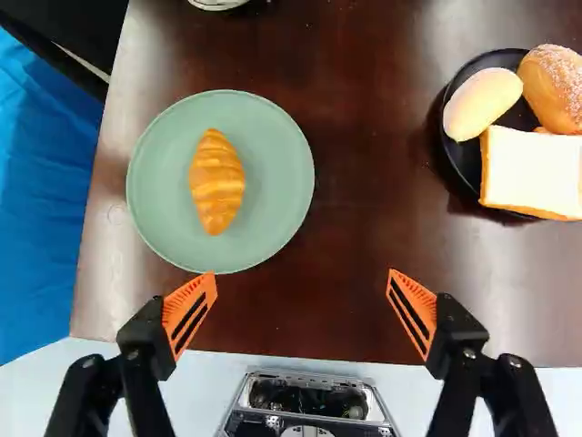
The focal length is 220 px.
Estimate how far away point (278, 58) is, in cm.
33.0
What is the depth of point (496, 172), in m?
0.267
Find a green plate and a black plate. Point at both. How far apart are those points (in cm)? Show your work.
Green plate: pixel (271, 146), depth ~ 30.6 cm
Black plate: pixel (464, 154), depth ~ 29.5 cm
Difference across the image ~ 26.6 cm
Depth difference = 30.6 - 29.5 = 1.1 cm
Distance = sqrt(difference across the image**2 + depth difference**2) = sqrt(26.6**2 + 1.1**2) = 26.6 cm
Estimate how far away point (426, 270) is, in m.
0.289
